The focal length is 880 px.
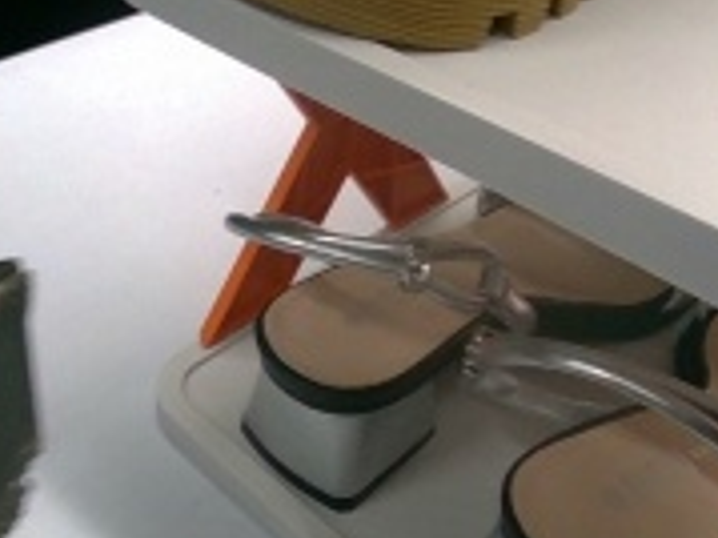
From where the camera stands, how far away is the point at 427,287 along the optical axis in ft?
0.80

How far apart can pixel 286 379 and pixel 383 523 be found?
2.32 inches

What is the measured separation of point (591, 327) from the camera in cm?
34.5

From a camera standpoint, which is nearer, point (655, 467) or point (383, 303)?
point (655, 467)

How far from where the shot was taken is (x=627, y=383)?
0.21 metres

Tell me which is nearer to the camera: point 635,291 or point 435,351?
point 435,351

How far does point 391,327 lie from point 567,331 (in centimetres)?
9.9

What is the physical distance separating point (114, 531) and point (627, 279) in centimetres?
21.8

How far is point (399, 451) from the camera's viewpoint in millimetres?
288

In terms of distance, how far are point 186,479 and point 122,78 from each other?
11.22 inches

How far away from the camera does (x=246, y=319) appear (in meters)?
0.33

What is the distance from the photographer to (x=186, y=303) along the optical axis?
359 millimetres

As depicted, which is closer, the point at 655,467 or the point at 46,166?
the point at 655,467

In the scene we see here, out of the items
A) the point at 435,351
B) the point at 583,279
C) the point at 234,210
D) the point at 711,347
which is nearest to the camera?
the point at 435,351

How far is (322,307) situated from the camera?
0.28 meters

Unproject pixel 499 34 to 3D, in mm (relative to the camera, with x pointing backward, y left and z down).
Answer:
(-183, -29, -49)

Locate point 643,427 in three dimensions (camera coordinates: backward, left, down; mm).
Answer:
(-252, -81, 45)

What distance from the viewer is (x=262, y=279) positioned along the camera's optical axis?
328mm

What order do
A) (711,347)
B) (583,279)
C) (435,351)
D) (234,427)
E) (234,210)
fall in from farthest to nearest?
(234,210), (583,279), (711,347), (234,427), (435,351)

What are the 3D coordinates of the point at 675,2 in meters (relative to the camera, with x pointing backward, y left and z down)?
(-0.206, -0.075, -0.063)

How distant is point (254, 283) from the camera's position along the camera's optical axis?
12.78 inches

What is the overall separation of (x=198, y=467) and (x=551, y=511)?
0.13 meters

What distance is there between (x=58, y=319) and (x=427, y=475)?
16.0cm
